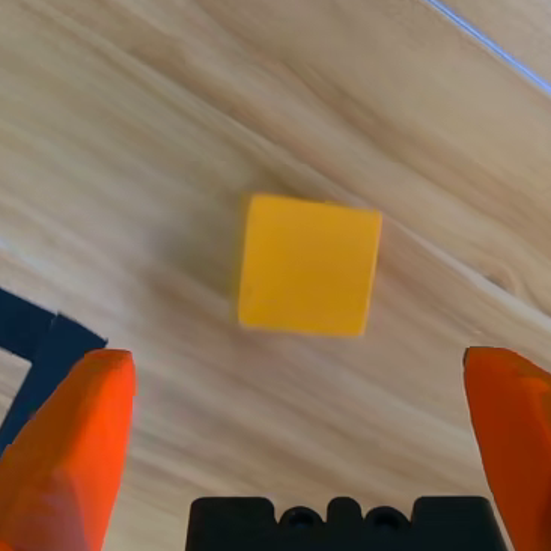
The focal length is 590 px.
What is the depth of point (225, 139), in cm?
19.7
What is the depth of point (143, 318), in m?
0.210
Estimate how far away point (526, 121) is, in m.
0.209
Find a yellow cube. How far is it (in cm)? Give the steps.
Position in the image: (309, 249)
Edge pixels: (243, 259), (373, 275)
Apparent size = sqrt((373 - 243)^2 + (275 - 259)^2) = 131 px
Actual size: about 3.9 cm
Distance = focal length * actual size / apparent size = 590 * 3.9 / 131 = 17.6 cm
